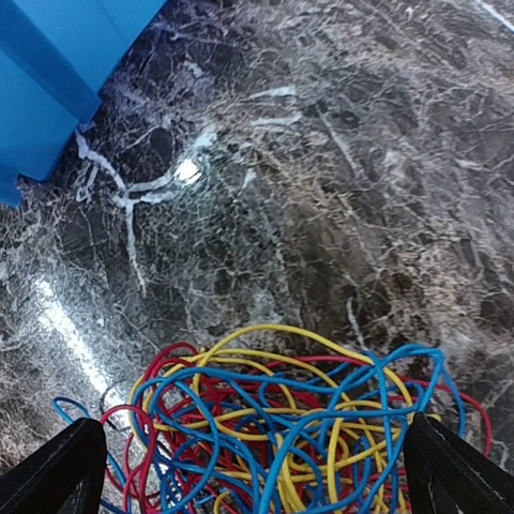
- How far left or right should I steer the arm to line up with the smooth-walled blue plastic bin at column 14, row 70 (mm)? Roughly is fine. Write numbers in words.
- Left: one hundred five millimetres.
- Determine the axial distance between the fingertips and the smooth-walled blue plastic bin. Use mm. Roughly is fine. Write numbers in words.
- Eighty-three millimetres.
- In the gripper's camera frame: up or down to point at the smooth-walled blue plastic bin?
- Up.
